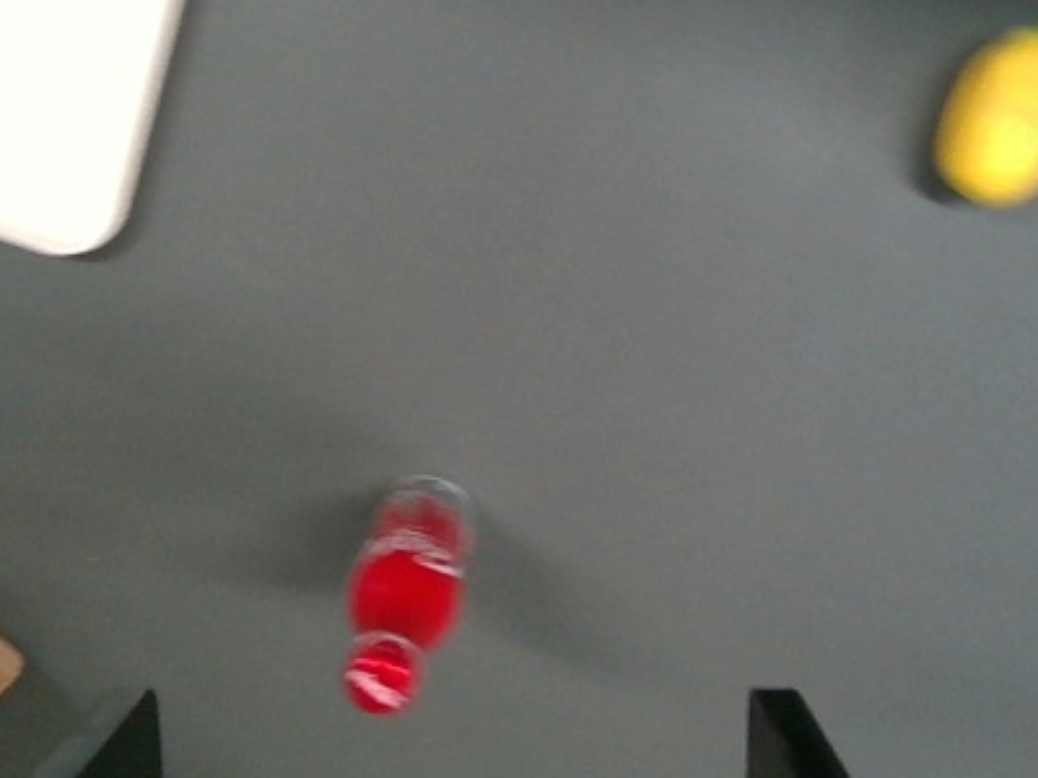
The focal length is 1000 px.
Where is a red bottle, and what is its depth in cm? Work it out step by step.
Position in the image: (408, 566)
Edges: (352, 585), (456, 605)
Apparent size = sqrt((456 - 352)^2 + (605 - 585)^2) = 106 px
Actual size ≈ 5.0 cm
Distance from the camera = focal length * actual size / apparent size = 1000 * 5.0 / 106 = 47.2 cm
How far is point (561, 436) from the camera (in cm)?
57.9
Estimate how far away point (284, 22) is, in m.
0.526
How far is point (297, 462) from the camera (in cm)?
58.3
